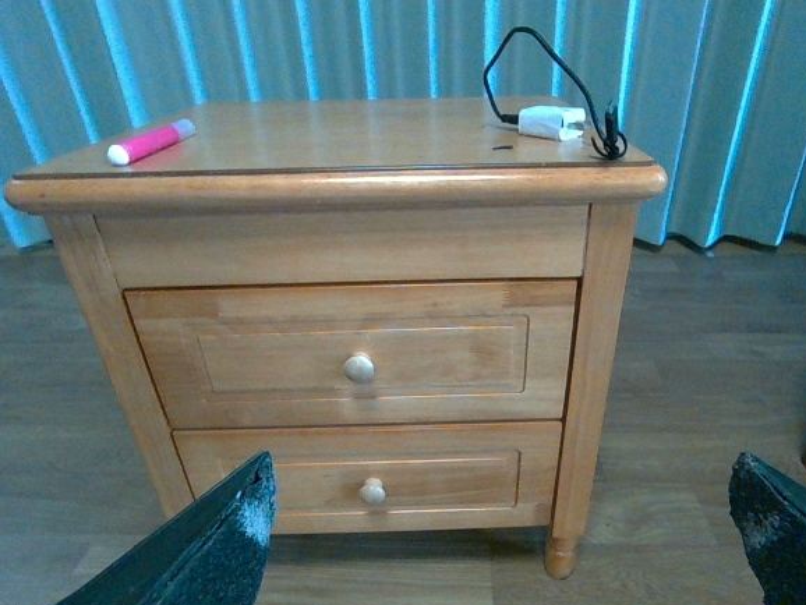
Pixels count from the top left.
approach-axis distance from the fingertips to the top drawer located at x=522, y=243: 33.7 cm.
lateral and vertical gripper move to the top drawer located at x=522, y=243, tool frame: Right 4.9 cm and down 8.0 cm.
